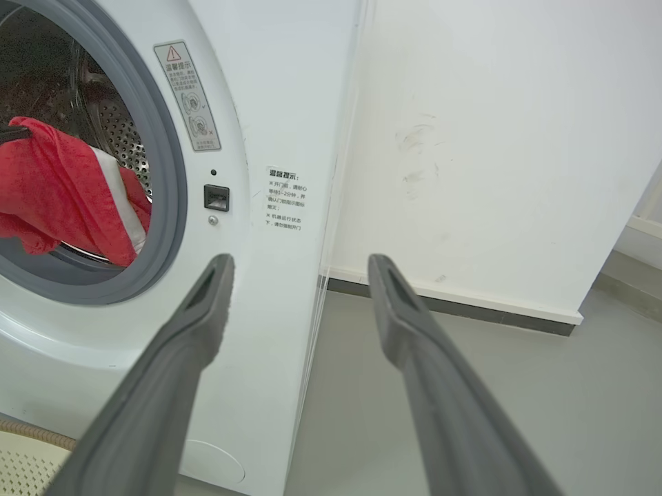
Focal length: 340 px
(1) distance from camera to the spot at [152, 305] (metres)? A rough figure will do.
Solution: It's roughly 0.36m from the lens.
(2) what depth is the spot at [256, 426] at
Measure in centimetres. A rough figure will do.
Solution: 40cm from the camera.
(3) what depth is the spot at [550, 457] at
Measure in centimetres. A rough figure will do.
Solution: Approximately 65cm.
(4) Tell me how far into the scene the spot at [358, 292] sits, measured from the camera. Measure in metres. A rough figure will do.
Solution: Estimated at 1.02m.
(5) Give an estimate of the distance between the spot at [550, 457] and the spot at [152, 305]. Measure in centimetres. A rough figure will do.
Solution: Roughly 73cm in a straight line.
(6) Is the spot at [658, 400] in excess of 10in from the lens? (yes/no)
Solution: yes
